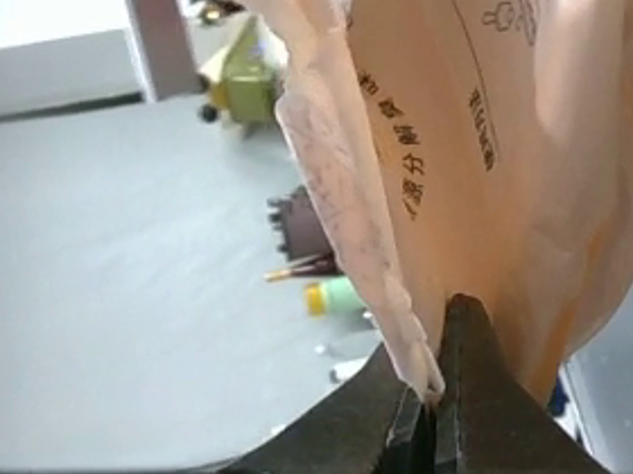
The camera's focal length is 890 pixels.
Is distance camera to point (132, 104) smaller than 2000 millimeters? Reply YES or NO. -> NO
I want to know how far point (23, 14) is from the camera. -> Estimated at 375.8 centimeters.
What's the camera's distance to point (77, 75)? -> 380.6 centimeters or so.
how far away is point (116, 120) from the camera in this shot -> 393.8 centimeters.
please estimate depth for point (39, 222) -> It's roughly 371.2 centimeters from the lens.
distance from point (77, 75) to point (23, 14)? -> Roughly 30.9 centimeters in a straight line.
